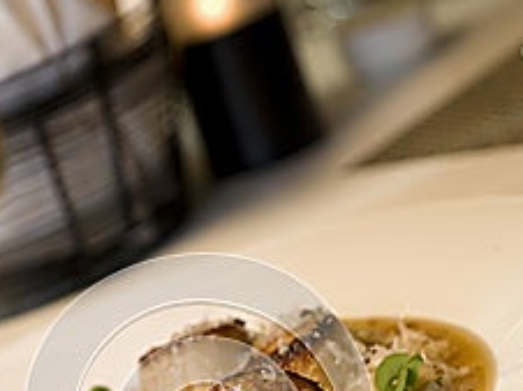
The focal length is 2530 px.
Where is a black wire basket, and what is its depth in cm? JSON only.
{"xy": [82, 170], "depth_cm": 111.8}
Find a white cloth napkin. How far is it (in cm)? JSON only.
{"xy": [10, 10], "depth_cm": 110.2}
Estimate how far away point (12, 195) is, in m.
1.11
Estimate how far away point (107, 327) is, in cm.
97.3
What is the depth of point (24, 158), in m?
1.10
